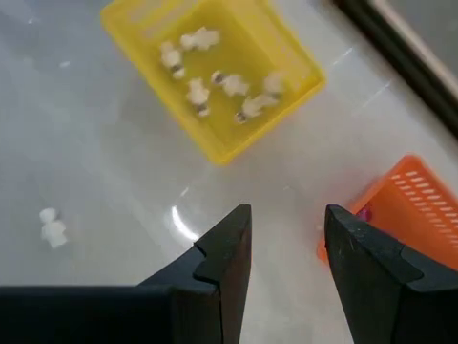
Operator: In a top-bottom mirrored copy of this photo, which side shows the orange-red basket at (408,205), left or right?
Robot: right
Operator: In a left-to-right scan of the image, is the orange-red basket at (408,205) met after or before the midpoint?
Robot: after
